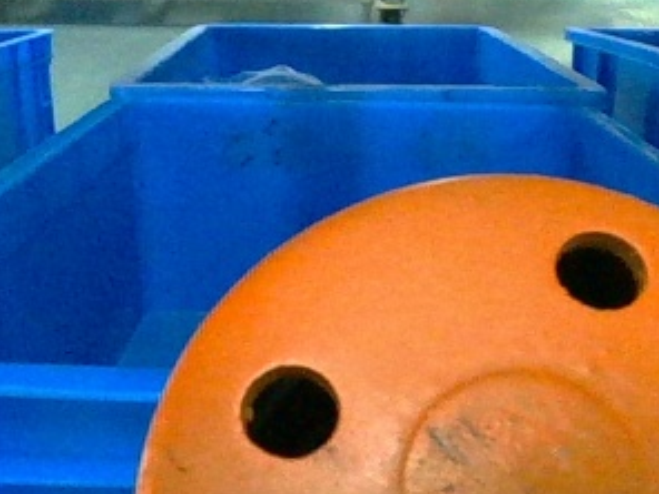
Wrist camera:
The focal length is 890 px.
Prompt: Need to know if the point at [3, 435] is further from the camera than the point at [150, 325]. Yes or no?
Response: No.

Prompt: Seen from the camera, which is farther off, the point at [622, 468] or the point at [608, 61]?
Response: The point at [608, 61].

Prompt: So is the point at [522, 343] further from the camera than 10 cm, would you say? Yes or no?
Response: No.

Prompt: Hey, which is nearer the camera, the point at [27, 139] or the point at [321, 127]?
Response: The point at [321, 127].

Prompt: The point at [150, 325] is how far from the point at [321, 127]?
Response: 17.9 cm.

Prompt: Find the distance between the point at [27, 139] and the point at [522, 343].
Response: 95.7 cm.

